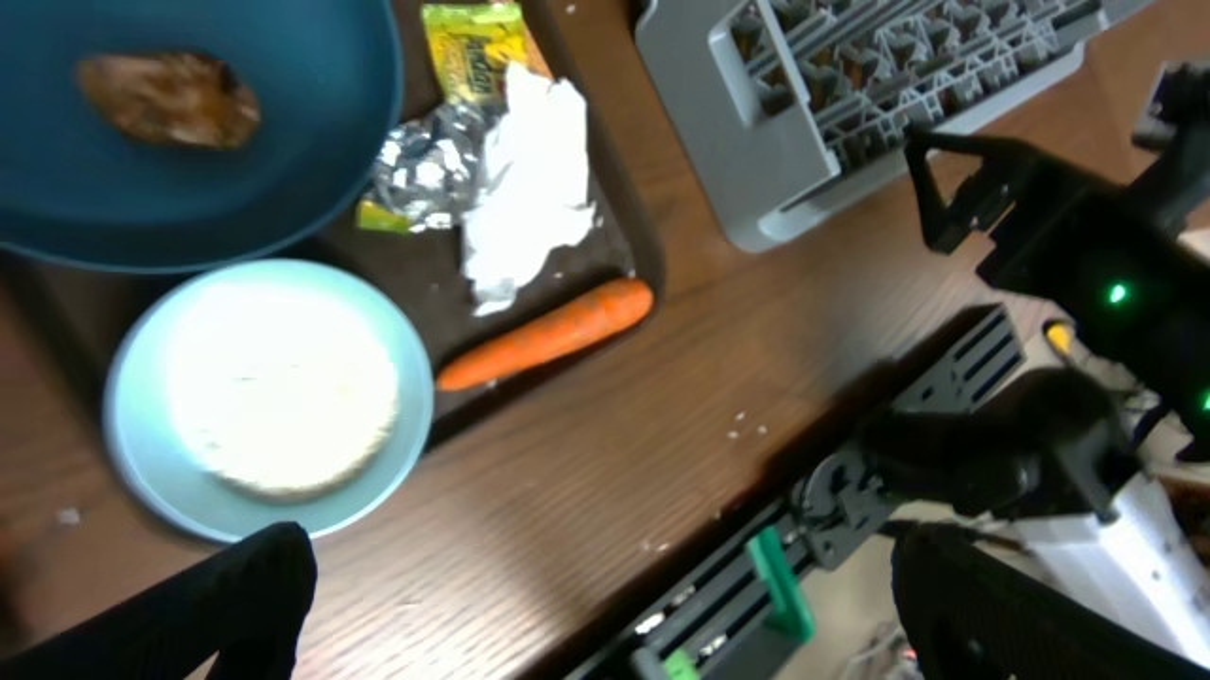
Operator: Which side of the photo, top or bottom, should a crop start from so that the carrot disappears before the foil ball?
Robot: bottom
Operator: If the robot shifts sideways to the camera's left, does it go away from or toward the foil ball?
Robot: toward
